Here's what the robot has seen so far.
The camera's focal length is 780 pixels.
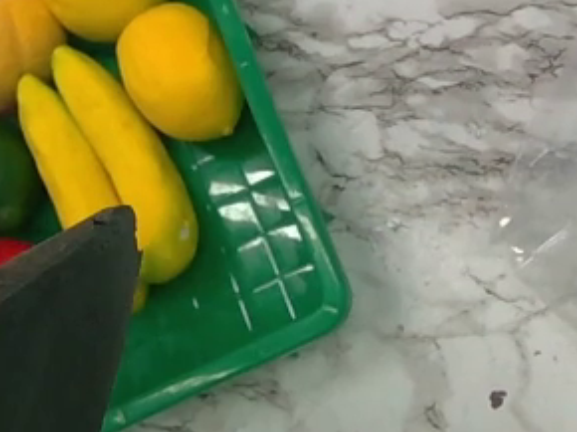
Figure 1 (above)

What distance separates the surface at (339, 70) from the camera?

0.457 m

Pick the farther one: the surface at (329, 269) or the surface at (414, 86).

the surface at (414, 86)

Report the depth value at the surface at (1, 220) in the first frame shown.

0.466 m

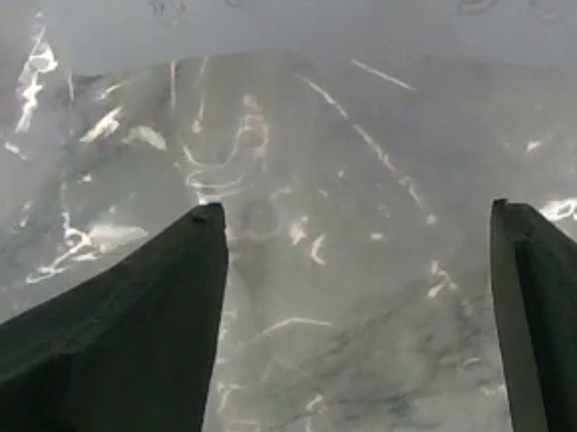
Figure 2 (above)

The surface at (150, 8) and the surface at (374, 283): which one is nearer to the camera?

the surface at (150, 8)

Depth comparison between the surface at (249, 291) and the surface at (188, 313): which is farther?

the surface at (249, 291)

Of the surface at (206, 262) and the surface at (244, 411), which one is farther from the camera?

the surface at (244, 411)

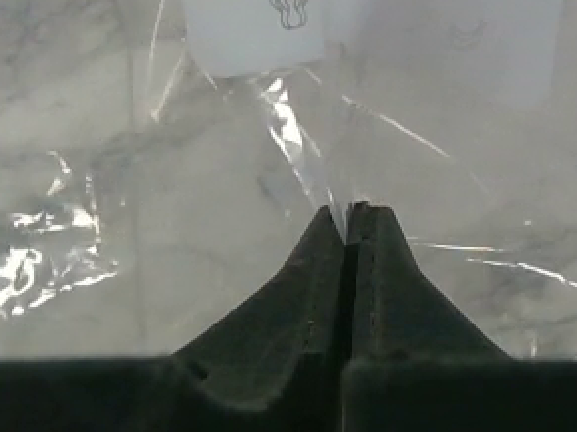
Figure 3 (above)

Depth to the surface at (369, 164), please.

0.240 m

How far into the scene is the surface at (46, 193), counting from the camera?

0.271 m

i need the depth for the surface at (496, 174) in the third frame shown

0.234 m

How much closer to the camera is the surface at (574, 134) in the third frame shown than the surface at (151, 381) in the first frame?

0.236 m

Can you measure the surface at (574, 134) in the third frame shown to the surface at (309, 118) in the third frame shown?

0.081 m

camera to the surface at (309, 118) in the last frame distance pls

0.242 m

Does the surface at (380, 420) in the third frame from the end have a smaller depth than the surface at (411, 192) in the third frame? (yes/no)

no

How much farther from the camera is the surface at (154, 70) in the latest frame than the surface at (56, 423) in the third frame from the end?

0.131 m

